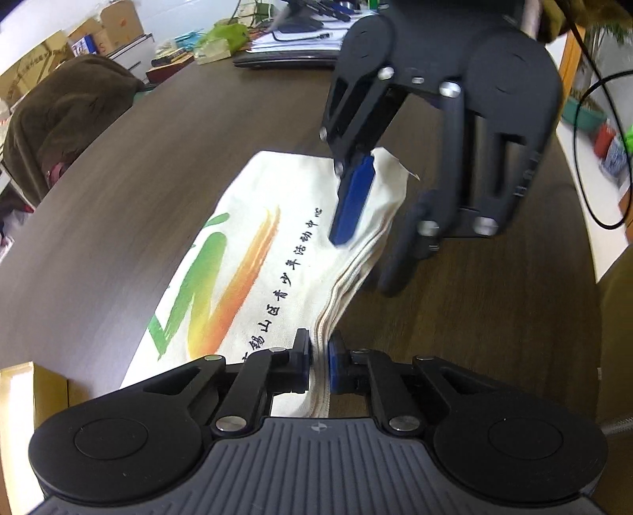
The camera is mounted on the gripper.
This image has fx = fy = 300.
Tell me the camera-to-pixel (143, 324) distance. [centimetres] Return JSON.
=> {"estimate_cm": 20.2}
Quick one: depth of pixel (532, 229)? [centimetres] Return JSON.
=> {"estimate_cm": 20.4}
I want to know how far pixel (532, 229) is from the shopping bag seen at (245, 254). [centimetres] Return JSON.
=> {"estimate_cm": 23.8}
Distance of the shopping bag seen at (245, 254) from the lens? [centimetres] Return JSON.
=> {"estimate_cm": 21.2}
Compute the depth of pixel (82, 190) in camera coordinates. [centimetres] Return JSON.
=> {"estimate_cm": 33.6}
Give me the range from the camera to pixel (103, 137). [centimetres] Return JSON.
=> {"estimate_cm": 42.9}
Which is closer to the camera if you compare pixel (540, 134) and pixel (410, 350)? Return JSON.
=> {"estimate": "pixel (540, 134)"}
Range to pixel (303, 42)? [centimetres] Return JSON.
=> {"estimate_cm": 42.2}
